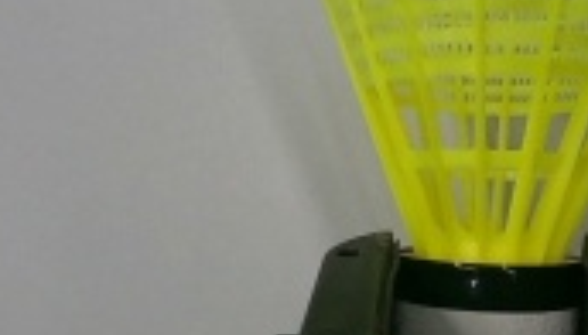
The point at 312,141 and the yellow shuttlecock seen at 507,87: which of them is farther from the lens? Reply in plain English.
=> The point at 312,141, by depth.
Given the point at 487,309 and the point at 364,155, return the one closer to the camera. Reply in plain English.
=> The nearer one is the point at 487,309.
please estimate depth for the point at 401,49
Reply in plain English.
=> Roughly 0.075 m.
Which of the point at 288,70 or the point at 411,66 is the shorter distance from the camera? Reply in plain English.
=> I'd say the point at 411,66.
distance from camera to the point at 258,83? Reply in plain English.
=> It's about 0.154 m away.
